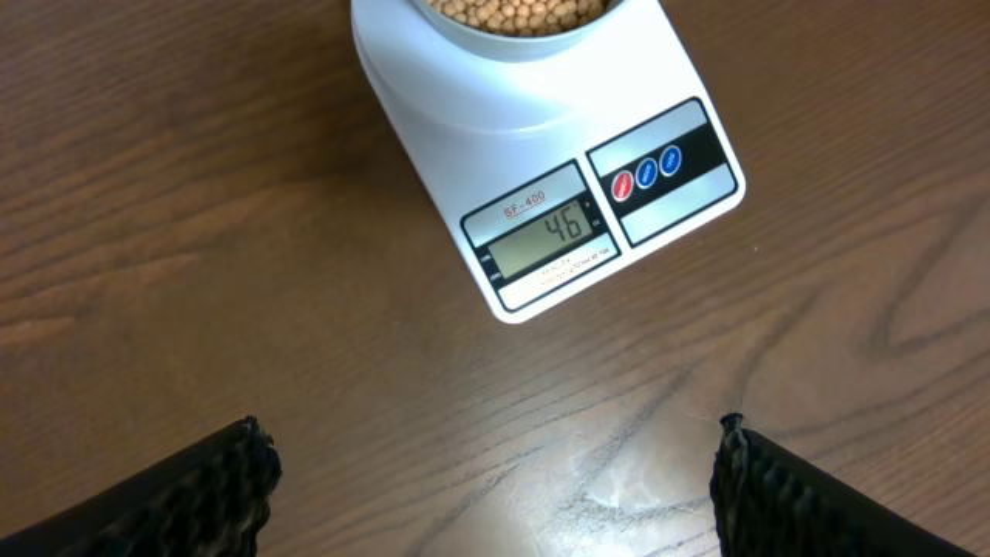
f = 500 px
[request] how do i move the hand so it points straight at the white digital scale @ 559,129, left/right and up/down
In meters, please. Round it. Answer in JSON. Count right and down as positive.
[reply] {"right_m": 0.03, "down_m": -0.03}
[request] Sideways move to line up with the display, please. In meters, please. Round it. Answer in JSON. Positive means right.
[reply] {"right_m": 0.03}
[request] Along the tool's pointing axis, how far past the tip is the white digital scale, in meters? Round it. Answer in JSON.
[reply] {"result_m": 0.19}
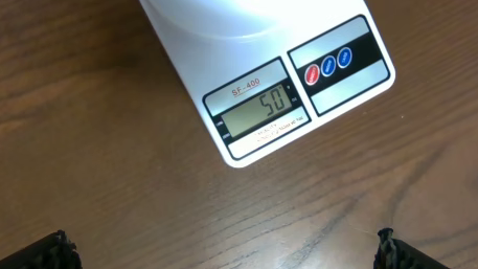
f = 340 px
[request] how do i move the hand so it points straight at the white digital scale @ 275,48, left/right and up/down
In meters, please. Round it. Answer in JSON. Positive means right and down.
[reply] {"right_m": 0.04, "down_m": -0.02}
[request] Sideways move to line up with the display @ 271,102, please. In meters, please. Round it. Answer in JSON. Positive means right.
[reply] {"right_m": 0.03}
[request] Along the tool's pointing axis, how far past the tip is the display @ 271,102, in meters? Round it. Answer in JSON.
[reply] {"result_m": 0.17}
